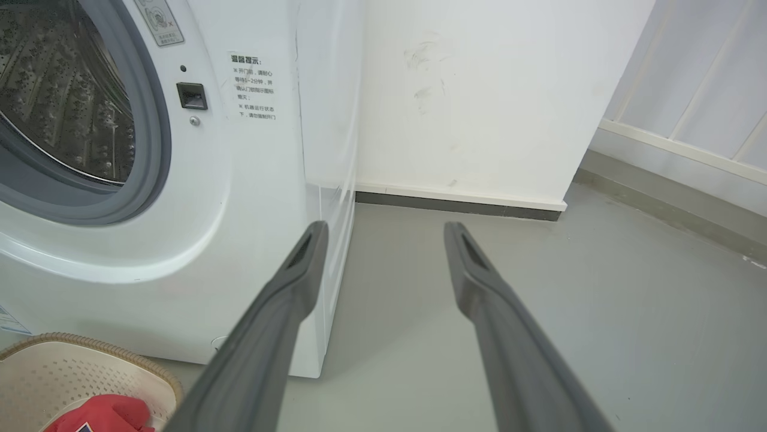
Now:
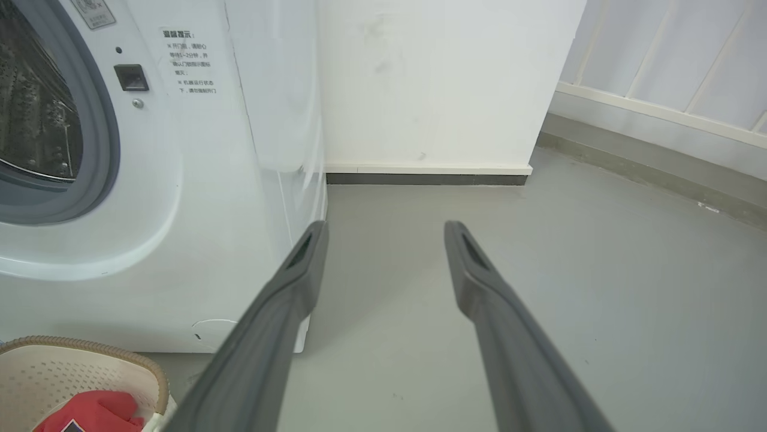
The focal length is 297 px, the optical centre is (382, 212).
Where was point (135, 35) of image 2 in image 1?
[202, 55]
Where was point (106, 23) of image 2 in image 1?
[175, 41]
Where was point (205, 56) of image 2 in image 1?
[269, 83]
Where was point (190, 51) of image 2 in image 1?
[256, 77]
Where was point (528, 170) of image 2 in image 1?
[562, 206]
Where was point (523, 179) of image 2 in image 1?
[556, 215]
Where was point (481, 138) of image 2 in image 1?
[516, 170]
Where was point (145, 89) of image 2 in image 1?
[204, 108]
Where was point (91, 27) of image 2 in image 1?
[159, 44]
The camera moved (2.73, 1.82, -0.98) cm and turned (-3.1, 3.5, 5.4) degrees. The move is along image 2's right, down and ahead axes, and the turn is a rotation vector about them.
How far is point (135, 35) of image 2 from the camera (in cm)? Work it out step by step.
Match in image 1: (202, 55)
Lens distortion: too large to triangulate
Depth by eye ≈ 23.4 cm
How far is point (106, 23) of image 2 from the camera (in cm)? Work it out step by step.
Match in image 1: (175, 41)
Lens distortion: too large to triangulate
Depth by eye ≈ 22.8 cm
